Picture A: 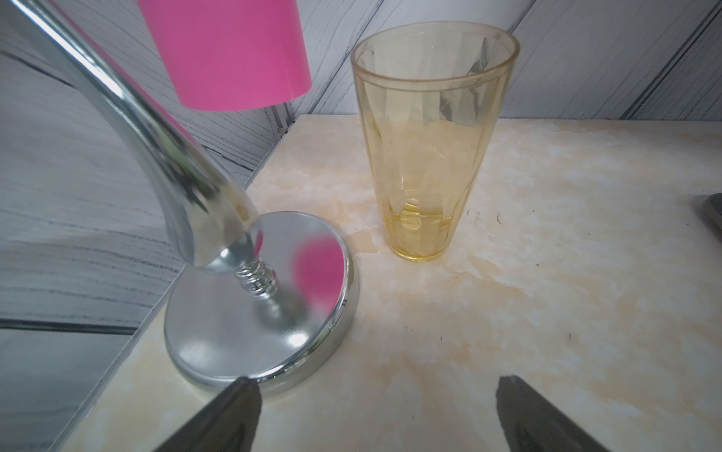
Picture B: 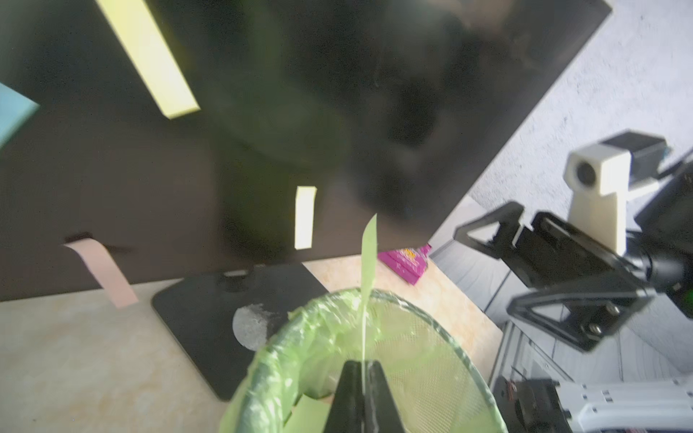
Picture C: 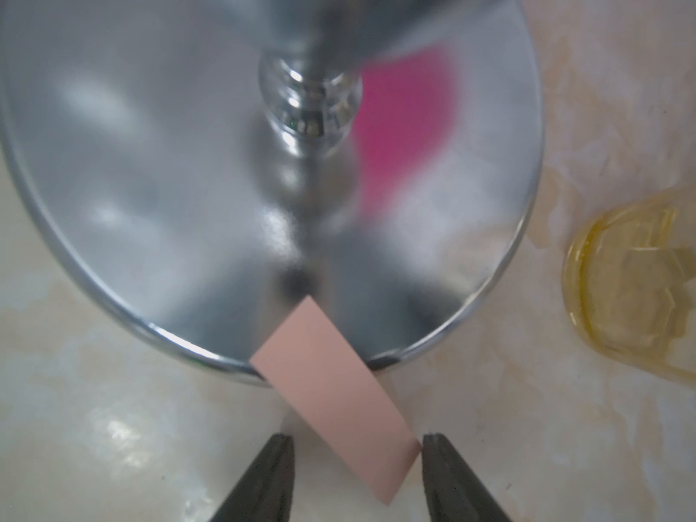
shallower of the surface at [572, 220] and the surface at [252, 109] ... surface at [252, 109]
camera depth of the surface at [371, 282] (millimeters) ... 91
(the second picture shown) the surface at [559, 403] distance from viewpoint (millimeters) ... 420
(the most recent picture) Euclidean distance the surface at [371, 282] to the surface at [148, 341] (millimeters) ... 65
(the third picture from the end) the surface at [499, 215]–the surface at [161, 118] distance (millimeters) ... 244
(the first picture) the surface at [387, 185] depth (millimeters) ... 153
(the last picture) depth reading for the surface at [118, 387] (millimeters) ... 82
